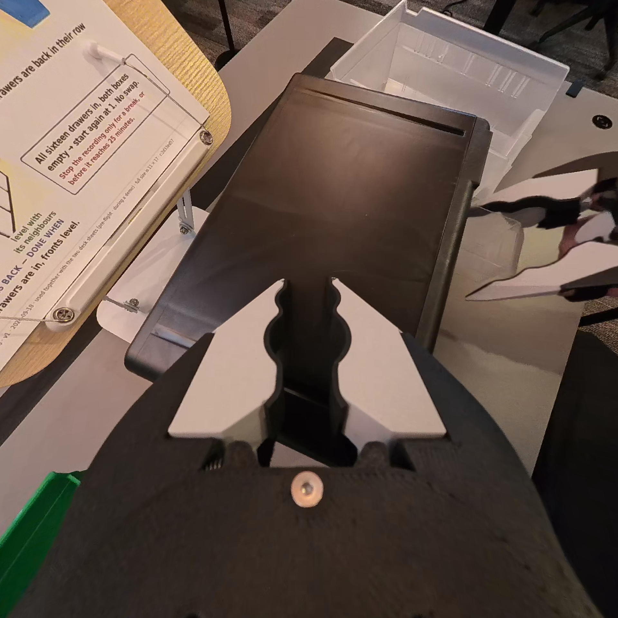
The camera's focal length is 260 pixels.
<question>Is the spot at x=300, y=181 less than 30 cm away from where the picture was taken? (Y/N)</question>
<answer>Y</answer>
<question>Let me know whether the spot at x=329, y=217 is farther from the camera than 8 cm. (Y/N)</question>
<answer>Y</answer>
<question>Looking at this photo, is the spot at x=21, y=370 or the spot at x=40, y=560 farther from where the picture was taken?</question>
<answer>Comparing the spot at x=21, y=370 with the spot at x=40, y=560, the object at greater depth is the spot at x=40, y=560.</answer>
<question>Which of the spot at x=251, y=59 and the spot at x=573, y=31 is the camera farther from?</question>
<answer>Between the spot at x=251, y=59 and the spot at x=573, y=31, the greater distance from the camera belongs to the spot at x=573, y=31.</answer>
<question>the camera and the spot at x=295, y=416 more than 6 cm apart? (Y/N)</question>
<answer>Y</answer>
